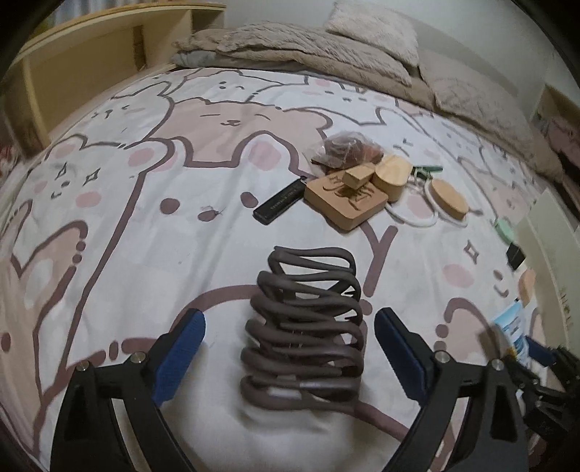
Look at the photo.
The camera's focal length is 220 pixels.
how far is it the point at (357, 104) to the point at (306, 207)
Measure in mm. ~383 mm
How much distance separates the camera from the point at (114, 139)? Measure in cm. 25.6 cm from the camera.
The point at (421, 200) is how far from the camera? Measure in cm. Estimated at 24.2 cm.
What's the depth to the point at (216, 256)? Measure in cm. 16.8 cm, roughly.
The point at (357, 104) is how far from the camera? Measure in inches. About 16.4 in from the camera.
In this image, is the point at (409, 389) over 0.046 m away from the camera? yes
